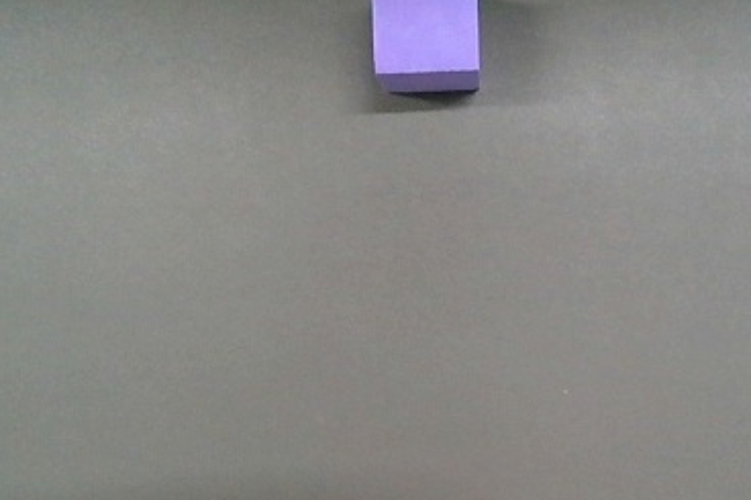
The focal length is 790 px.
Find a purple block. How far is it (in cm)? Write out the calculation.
Location: (423, 5)
Edges: (375, 30), (479, 26)
Size in pixels = √((479 − 375)² + (30 − 26)²) = 104 px
Actual size ≈ 6.1 cm
Distance = focal length × actual size ÷ size in pixels = 790 × 6.1 ÷ 104 = 46.3 cm
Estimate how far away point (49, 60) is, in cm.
52.1
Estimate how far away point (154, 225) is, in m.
0.535
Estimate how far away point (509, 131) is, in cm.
52.2
